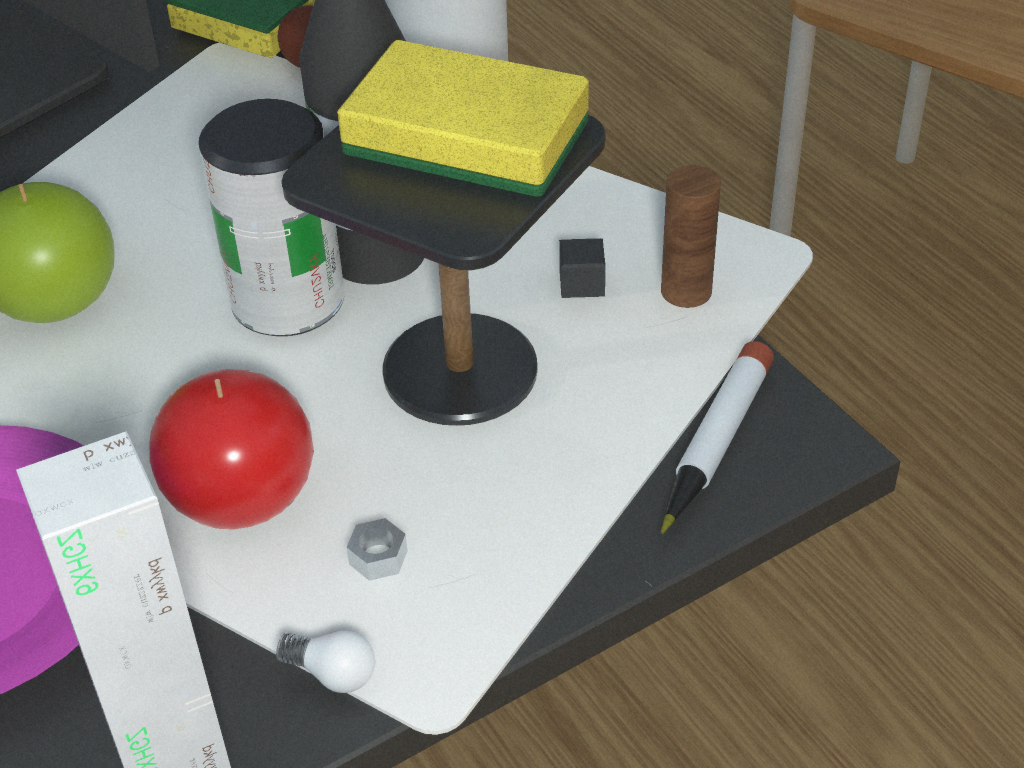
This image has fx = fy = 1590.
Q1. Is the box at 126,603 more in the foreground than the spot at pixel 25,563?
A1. yes

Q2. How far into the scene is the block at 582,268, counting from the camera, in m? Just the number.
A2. 0.909

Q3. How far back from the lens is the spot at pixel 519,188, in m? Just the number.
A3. 0.752

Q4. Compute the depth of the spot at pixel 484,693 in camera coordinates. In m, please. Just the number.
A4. 0.734

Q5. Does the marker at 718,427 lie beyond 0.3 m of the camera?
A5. yes

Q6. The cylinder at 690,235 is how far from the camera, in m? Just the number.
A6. 0.879

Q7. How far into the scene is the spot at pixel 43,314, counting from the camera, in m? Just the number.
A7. 0.891

